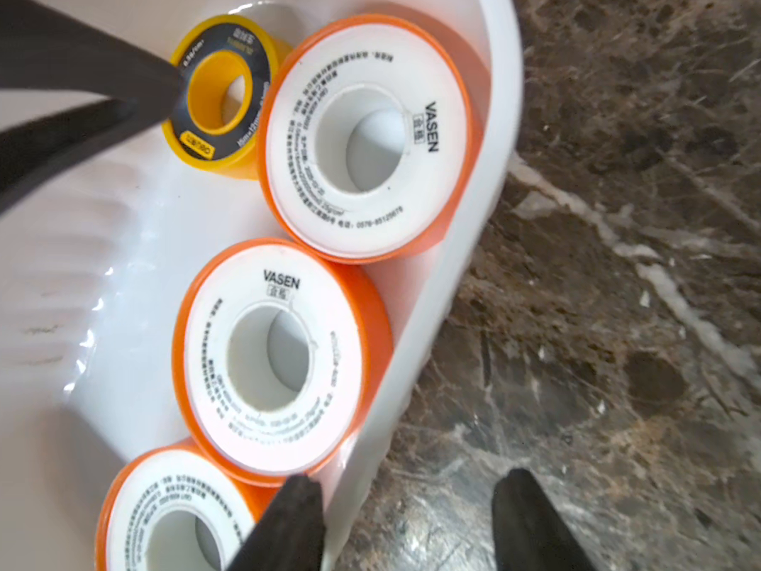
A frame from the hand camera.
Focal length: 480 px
<question>Which is nearer to bumping into the top border of the picture: the sealing tape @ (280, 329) or the yellow spool?</question>
<answer>the yellow spool</answer>
<question>In the picture, is moving to the yellow spool from the centre a move away from or towards the left edge?</question>
<answer>towards</answer>
<question>Which side of the yellow spool do I nudge, left or right, so it ends up closer to the middle of the image?</question>
<answer>left</answer>
<question>Would packing the sealing tape away shrink the tally of items left of the gripper in the camera's view?</question>
<answer>yes</answer>
